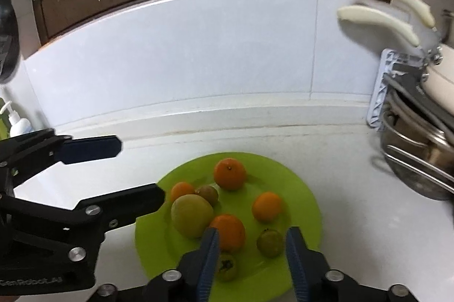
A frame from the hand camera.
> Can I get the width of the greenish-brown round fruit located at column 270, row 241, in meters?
Just about 0.030 meters.
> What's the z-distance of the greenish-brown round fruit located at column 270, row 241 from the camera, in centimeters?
Approximately 22.5 centimeters.
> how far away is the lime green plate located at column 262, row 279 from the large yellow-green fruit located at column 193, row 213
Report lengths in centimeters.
The distance is about 9.9 centimeters.
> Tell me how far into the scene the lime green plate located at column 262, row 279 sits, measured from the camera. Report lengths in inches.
About 8.2 inches.
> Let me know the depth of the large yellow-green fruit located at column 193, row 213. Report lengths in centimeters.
Around 23.0 centimeters.
